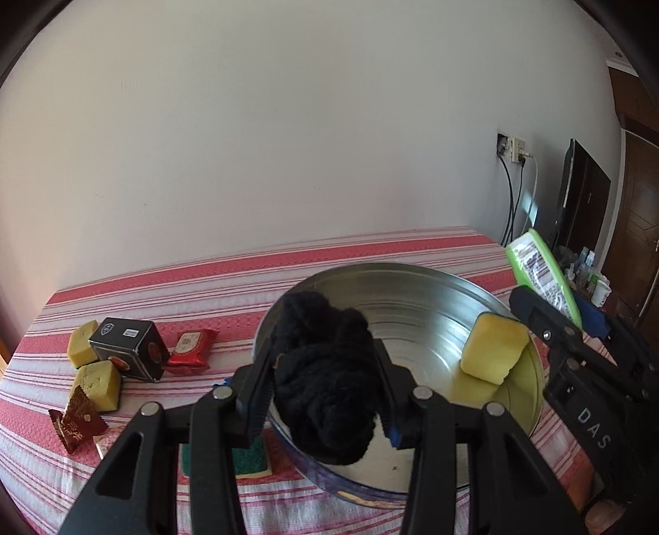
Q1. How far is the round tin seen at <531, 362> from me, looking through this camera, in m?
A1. About 0.169 meters

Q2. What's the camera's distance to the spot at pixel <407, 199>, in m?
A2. About 0.542 meters

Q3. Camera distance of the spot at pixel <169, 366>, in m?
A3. About 0.216 meters

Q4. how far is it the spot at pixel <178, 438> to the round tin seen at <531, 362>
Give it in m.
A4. About 0.271 meters

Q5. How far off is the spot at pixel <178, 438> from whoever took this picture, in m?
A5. About 0.061 meters

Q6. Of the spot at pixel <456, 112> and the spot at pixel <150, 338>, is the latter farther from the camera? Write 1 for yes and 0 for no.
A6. 0

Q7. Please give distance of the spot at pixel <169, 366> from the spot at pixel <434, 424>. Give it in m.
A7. About 0.251 meters

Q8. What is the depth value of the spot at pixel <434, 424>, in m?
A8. About 0.061 meters

